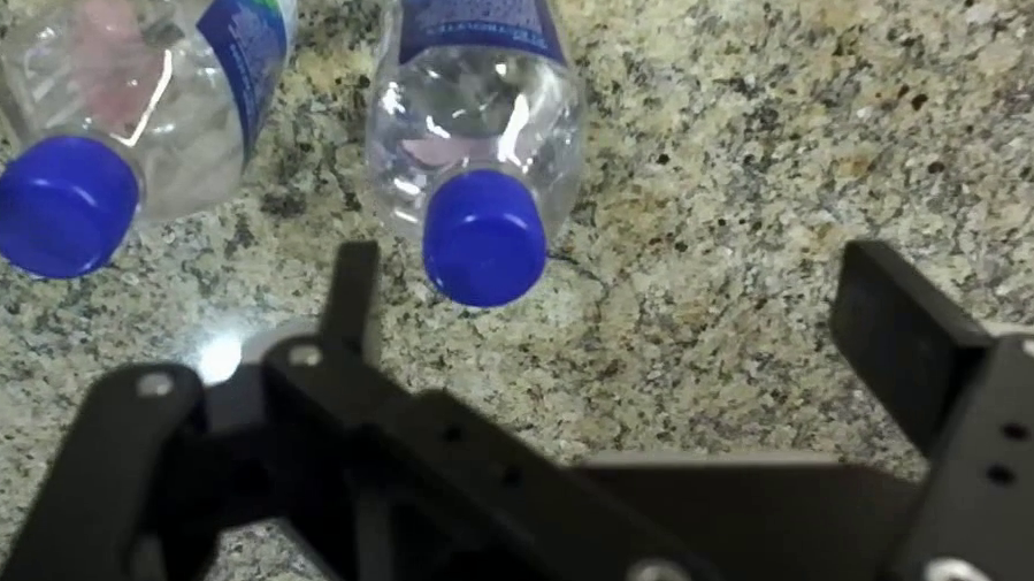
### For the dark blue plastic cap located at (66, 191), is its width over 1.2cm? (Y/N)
Y

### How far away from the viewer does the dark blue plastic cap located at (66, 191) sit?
18.9cm

